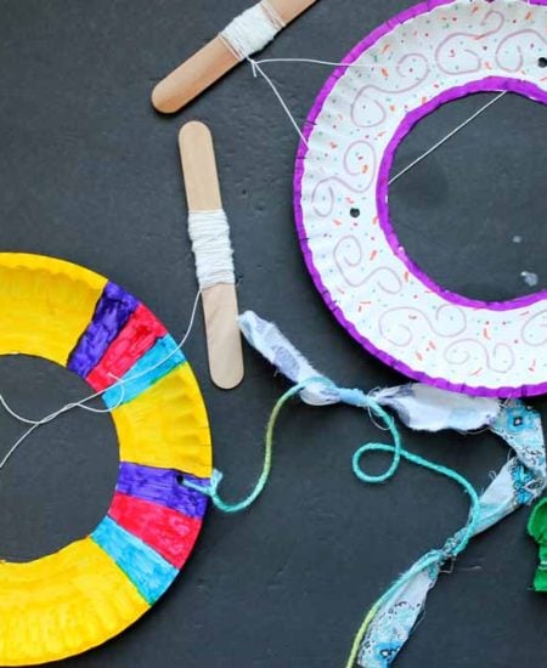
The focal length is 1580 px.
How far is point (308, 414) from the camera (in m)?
0.902
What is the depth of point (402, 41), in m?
0.888
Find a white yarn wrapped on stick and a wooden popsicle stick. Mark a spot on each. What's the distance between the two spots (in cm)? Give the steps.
White yarn wrapped on stick: at (212, 248), depth: about 89.2 cm
Wooden popsicle stick: at (220, 292), depth: about 89.5 cm
Offset in the image plane: about 2.5 cm
Depth offset = 89.5 - 89.2 = 0.3 cm
Total distance = sqrt(offset in the image plane^2 + depth offset^2) = sqrt(2.5^2 + 0.3^2) = 2.5 cm
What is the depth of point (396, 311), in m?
0.893
